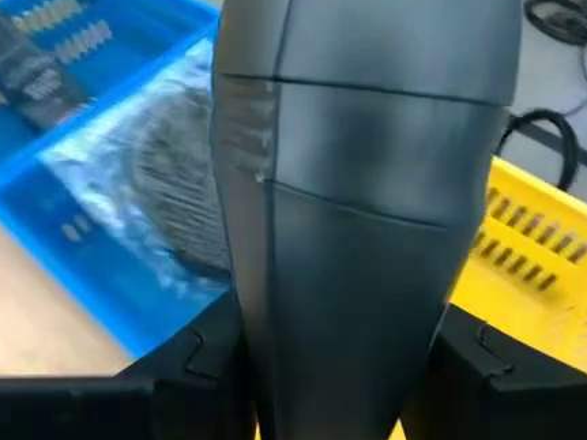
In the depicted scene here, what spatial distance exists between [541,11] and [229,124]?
7.060ft

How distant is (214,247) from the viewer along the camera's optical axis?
0.665ft

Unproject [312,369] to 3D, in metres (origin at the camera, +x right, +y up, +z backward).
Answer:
(0.003, -0.022, -0.065)

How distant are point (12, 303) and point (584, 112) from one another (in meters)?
1.73

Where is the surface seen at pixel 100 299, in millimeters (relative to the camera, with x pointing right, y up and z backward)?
(-71, -29, -160)

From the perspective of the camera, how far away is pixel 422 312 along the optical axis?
64mm

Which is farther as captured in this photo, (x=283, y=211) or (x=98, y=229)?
(x=98, y=229)

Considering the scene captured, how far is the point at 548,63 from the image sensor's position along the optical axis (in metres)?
1.62

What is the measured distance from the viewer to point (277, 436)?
0.07 metres

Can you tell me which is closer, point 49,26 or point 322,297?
point 322,297

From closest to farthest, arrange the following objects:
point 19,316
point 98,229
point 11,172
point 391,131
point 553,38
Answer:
point 391,131 → point 11,172 → point 19,316 → point 98,229 → point 553,38

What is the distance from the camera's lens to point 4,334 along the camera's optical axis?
0.652 ft

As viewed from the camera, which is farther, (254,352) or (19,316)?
(19,316)

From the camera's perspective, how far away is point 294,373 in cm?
6.6

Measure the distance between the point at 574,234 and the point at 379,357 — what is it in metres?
0.16

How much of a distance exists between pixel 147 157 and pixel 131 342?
3.26 inches

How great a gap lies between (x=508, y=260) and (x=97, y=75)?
0.879ft

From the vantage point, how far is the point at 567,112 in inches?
58.38

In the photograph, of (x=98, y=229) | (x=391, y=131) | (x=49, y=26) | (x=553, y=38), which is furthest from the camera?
(x=553, y=38)

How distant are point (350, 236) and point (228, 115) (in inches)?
0.91

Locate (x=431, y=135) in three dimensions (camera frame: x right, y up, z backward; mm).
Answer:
(17, 10, -54)

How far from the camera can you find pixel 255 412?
0.264 feet

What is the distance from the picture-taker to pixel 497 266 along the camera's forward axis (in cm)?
22.0
